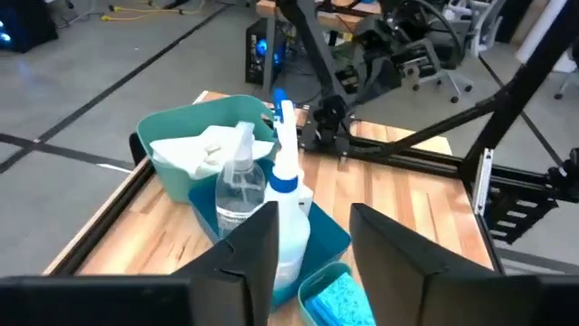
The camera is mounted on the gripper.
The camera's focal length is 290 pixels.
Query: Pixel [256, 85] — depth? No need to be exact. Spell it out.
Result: nine feet
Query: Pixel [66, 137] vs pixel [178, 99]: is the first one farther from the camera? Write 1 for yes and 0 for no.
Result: 0
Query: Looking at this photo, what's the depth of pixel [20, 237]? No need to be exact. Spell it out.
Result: five feet
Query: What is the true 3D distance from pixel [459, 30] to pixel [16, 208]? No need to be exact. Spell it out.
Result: seven feet
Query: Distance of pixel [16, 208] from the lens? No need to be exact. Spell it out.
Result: five feet
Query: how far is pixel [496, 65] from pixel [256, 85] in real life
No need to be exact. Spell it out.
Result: eleven feet
